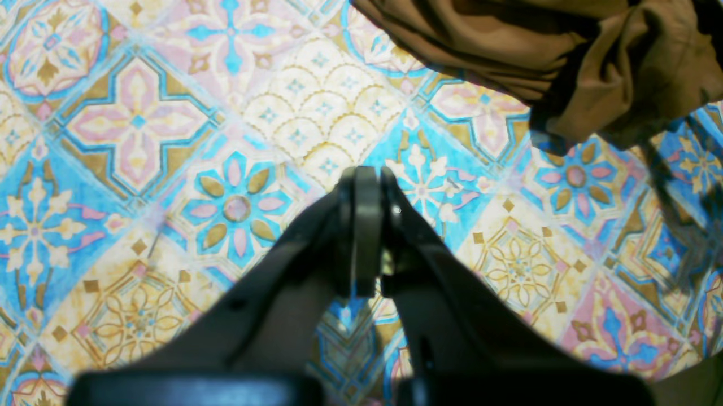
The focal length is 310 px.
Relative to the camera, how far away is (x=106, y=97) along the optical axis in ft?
0.674

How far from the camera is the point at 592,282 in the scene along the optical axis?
8.73 inches

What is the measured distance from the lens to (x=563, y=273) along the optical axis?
0.724 feet

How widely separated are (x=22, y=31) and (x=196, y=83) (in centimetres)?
12.5

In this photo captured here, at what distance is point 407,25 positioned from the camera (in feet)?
0.753

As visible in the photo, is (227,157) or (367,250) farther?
(227,157)

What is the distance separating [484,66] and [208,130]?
203mm

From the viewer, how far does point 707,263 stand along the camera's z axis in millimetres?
234

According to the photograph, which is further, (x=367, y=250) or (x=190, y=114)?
(x=190, y=114)

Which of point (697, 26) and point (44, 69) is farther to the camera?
point (44, 69)

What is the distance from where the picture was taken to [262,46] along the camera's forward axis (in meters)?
0.224

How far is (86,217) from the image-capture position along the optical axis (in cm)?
19.2

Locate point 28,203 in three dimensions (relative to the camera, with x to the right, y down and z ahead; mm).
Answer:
(-214, -2, 190)

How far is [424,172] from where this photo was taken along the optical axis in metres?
0.222

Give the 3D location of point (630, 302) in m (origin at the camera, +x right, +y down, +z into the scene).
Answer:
(0.193, 0.070, 0.222)

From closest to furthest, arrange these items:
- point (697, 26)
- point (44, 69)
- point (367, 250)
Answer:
point (367, 250) → point (697, 26) → point (44, 69)

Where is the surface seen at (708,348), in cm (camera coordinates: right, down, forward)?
(25.6, 10.7, 22.4)

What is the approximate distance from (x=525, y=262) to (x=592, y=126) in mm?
103

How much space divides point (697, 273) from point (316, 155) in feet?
1.001

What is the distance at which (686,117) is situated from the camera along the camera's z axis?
253 millimetres

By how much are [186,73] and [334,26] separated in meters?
0.112

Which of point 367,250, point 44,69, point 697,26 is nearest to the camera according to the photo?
point 367,250

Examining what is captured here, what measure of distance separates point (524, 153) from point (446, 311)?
207 mm
